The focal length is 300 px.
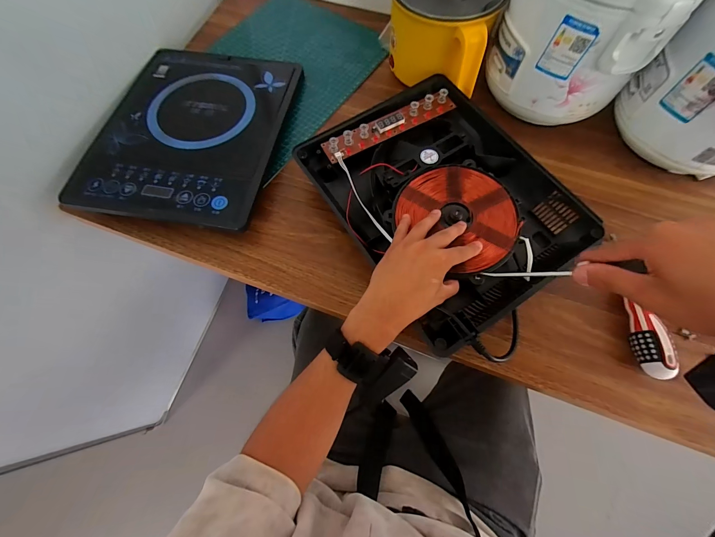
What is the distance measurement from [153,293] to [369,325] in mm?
885

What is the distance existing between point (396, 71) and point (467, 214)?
317 mm

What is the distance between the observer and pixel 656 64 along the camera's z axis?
1.334ft

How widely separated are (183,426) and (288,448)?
3.440 ft

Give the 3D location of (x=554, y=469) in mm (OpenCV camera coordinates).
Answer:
(664, 676, 1014)

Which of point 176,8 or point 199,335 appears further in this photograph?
point 199,335

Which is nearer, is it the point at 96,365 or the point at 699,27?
the point at 699,27

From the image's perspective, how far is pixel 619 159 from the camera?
1.563 feet

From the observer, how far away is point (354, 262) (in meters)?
0.41

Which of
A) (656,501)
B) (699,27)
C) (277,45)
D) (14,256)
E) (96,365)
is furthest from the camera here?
(656,501)

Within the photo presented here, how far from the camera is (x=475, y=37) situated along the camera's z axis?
412 millimetres

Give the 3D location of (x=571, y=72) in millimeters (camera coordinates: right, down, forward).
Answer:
(283, -260, 399)

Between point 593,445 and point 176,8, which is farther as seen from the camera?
point 593,445

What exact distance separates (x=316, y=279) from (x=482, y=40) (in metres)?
0.40

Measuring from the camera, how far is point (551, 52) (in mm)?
393

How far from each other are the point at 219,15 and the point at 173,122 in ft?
1.07

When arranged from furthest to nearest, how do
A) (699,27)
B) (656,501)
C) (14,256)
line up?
(656,501) > (14,256) > (699,27)

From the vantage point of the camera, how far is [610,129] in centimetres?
48.5

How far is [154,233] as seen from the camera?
18.08 inches

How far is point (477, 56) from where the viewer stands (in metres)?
0.43

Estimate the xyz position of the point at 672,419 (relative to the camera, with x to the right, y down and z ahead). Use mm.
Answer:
(359, 172, 343)

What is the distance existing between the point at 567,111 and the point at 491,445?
1.723ft

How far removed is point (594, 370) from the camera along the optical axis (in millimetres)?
365
